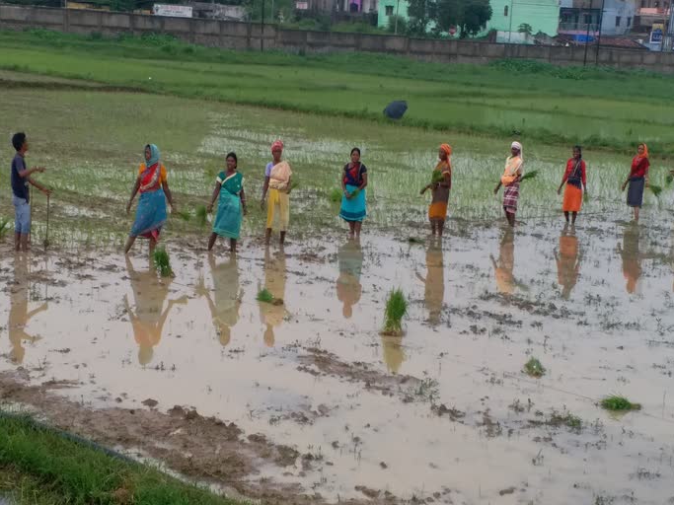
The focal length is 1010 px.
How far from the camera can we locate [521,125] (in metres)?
25.9

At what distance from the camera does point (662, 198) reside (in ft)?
57.8

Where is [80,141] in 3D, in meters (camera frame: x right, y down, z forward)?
(-4.74, -2.05, 18.66)

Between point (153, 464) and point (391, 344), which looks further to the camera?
point (391, 344)

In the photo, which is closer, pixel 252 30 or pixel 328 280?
pixel 328 280

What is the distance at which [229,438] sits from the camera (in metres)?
6.27

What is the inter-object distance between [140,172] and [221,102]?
18244mm

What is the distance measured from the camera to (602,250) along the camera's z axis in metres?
13.0

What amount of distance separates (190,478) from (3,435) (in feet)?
3.52

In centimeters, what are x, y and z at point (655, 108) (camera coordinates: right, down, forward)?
(1072, -486, 3410)

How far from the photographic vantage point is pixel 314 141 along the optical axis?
843 inches

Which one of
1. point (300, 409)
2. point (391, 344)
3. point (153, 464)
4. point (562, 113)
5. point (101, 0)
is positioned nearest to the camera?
point (153, 464)

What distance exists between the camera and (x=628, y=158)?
2203 cm

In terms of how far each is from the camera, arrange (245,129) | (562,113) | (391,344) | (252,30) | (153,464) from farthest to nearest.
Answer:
1. (252,30)
2. (562,113)
3. (245,129)
4. (391,344)
5. (153,464)

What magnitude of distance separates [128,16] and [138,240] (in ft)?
135

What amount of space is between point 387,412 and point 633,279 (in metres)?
5.44

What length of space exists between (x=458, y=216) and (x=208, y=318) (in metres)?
6.56

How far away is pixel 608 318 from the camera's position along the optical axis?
9.64 m

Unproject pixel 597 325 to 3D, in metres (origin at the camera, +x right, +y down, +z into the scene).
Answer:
(2.40, 0.68, 9.34)

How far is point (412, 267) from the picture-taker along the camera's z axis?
11.3 meters

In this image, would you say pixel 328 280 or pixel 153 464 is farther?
pixel 328 280

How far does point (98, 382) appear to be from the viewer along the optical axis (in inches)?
280

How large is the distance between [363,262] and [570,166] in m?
4.52
